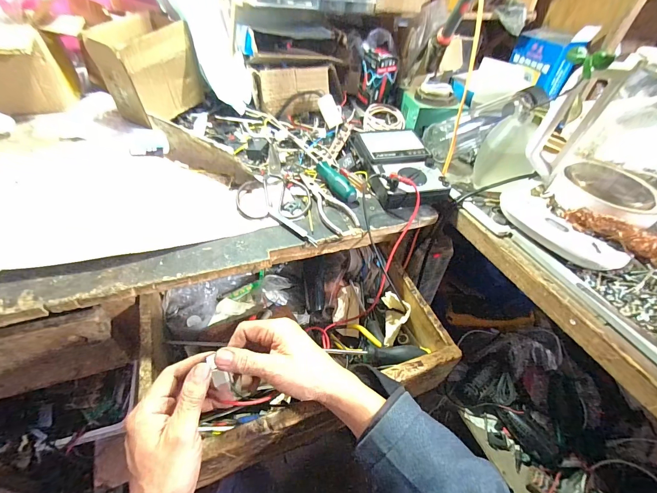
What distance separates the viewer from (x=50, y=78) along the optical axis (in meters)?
0.59

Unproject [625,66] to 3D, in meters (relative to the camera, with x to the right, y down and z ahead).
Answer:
(0.341, -0.206, 0.365)

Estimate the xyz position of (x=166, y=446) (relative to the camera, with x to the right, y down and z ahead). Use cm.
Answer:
(-13.9, 17.2, 27.4)

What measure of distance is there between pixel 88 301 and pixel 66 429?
2.089ft

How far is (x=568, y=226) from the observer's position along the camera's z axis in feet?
1.38

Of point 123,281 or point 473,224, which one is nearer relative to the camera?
point 123,281

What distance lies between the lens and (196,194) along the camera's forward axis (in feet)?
1.62

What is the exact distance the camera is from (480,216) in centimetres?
48.2

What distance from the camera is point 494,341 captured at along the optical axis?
68.5cm

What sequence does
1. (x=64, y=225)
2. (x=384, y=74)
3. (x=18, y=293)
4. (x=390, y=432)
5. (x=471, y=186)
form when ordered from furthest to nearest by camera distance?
1. (x=384, y=74)
2. (x=471, y=186)
3. (x=64, y=225)
4. (x=18, y=293)
5. (x=390, y=432)

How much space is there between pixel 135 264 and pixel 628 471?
831 millimetres

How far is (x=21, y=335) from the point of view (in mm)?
400

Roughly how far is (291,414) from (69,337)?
1.049 feet

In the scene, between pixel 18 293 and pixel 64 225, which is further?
pixel 64 225

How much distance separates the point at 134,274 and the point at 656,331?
588 millimetres

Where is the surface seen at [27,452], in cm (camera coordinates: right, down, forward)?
(-67.5, 46.2, 71.6)

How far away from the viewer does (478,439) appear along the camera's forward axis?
626 millimetres

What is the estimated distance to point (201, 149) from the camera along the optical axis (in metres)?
0.54

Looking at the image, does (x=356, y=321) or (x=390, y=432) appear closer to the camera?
(x=390, y=432)

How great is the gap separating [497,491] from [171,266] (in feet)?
1.37

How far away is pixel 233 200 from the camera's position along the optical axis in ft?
1.59

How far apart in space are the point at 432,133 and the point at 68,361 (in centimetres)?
67.9

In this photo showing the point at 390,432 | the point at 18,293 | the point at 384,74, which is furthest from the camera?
the point at 384,74
